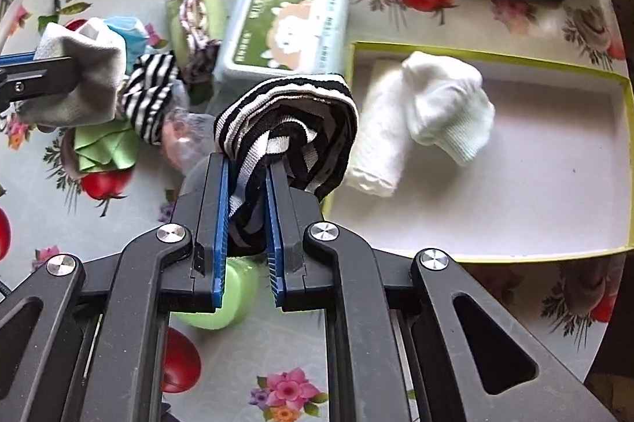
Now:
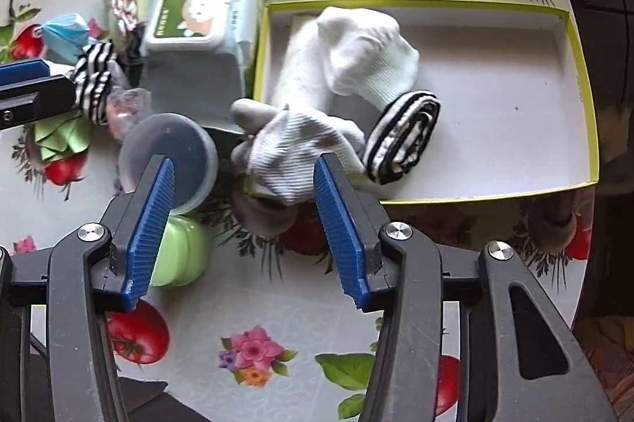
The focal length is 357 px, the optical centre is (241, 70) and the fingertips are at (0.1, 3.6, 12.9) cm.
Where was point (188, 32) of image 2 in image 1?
[273, 63]
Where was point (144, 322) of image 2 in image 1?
[176, 353]
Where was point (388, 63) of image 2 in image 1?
[470, 115]
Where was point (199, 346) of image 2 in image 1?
[232, 382]
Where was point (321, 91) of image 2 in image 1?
[402, 138]
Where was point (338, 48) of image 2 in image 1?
[424, 95]
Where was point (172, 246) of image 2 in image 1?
[231, 281]
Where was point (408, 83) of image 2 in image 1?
[486, 137]
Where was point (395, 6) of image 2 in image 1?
[477, 58]
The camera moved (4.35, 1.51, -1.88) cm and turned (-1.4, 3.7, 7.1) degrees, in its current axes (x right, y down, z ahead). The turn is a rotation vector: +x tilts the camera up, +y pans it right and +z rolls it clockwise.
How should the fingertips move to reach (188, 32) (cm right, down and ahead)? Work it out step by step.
In image 1: (273, 63)
Lens distortion: small
With the camera's turn undone = (273, 63) rotated by (1.4, -3.7, -7.1) degrees = (248, 52)
Parallax in x = 248 - 188 = 60 px
Pixels from centre = 248 - 241 = 7 px
Depth = (focal length × move right - pixels from centre × move ahead) / parallax = (357 × 4.35 - 7 × (-1.88)) / 60 = (1552.95 - (-13.16)) / 60 = 1566.11 / 60 = 26.1 cm
Right of the camera = (x - centre x) × depth / focal length = (188 - 241) × 26.1 / 357 = -3.9 cm
Down from the camera = (y - centre y) × depth / focal length = (32 - 70) × 26.1 / 357 = -2.8 cm
From the fingertips = (right, down, depth) - fingertips = (-3.9, -2.8, 26.1) - (0.1, 3.6, 12.9) = (-4.0, -6.4, 13.2) cm
Is that point where the fingertips would close? no
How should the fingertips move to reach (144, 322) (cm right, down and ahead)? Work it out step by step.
In image 1: (176, 353)
Lens distortion: too large to triangulate
Depth by eye ≈ 23.9 cm
Right of the camera ≈ -8.2 cm
Down from the camera ≈ 21.4 cm
From the fingertips = (right, down, depth) - fingertips = (-8.2, 21.4, 23.9) - (0.1, 3.6, 12.9) = (-8.3, 17.8, 11.0) cm
Is that point where the fingertips would close? no
